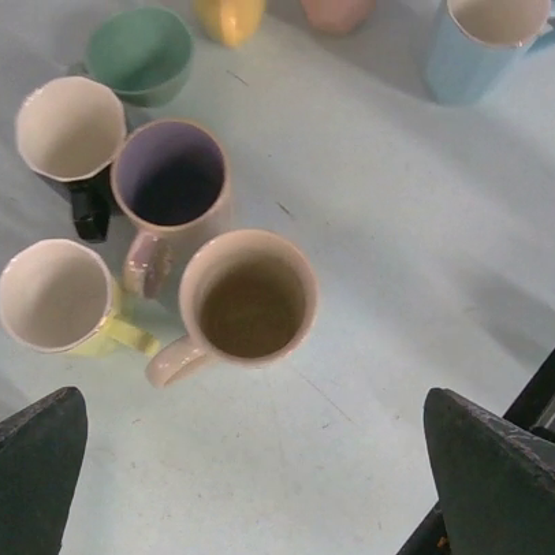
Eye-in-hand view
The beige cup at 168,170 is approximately 8.3cm in width.
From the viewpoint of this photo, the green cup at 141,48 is 53.5cm away.
